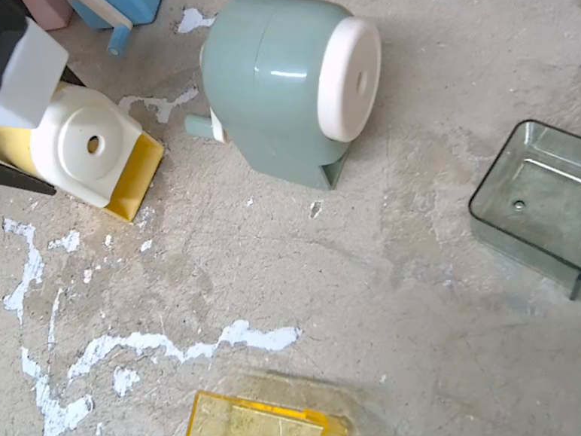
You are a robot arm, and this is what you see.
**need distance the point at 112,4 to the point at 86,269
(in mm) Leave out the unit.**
170

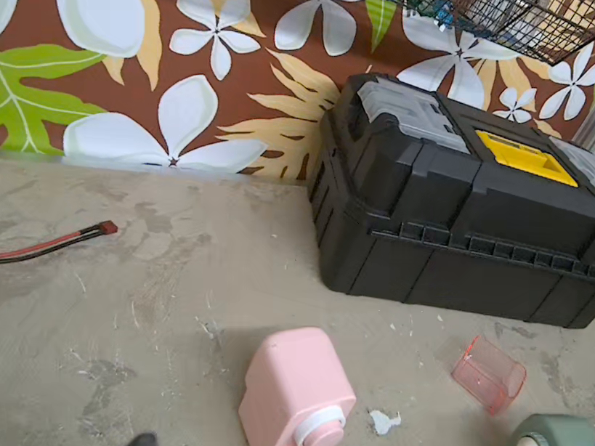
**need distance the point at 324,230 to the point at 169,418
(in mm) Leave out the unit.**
249

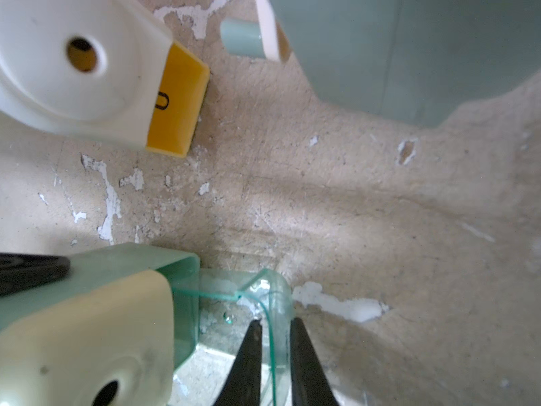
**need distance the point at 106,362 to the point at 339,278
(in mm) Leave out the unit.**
89

